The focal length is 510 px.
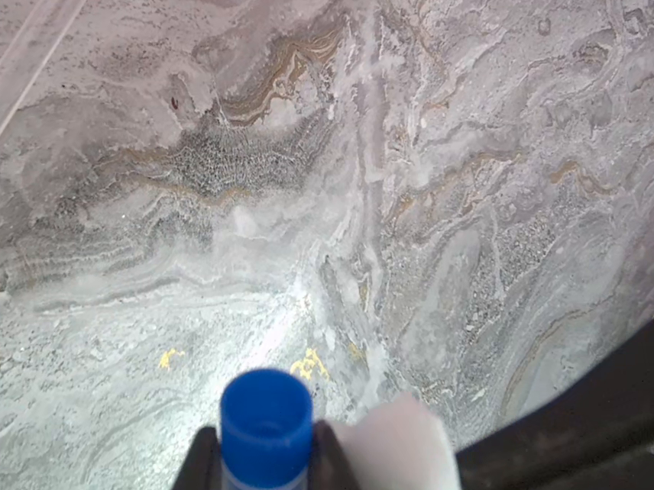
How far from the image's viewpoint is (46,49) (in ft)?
0.624

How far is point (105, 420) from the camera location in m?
0.222

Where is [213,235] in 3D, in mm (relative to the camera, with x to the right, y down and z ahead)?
(-54, -5, 239)

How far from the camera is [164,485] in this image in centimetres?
23.9

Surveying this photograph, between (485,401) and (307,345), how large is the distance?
0.436ft

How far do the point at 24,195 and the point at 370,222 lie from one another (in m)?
0.172

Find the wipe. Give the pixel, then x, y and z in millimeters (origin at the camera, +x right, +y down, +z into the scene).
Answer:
[399, 475], at (10, 33, 88)

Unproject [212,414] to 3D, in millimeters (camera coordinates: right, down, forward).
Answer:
(-55, 72, 248)

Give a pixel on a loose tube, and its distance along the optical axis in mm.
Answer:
(55, 8), 189 mm

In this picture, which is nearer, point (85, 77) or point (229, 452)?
point (229, 452)

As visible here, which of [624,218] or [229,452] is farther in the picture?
[624,218]

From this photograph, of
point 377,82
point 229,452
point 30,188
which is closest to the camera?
point 229,452

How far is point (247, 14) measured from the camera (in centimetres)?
23.6

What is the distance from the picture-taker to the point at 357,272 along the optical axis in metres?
0.285

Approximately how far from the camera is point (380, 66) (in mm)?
281

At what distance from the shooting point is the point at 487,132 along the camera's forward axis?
329mm

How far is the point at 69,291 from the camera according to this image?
0.207 m

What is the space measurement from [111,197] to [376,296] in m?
0.150

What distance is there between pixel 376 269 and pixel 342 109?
8.4 centimetres
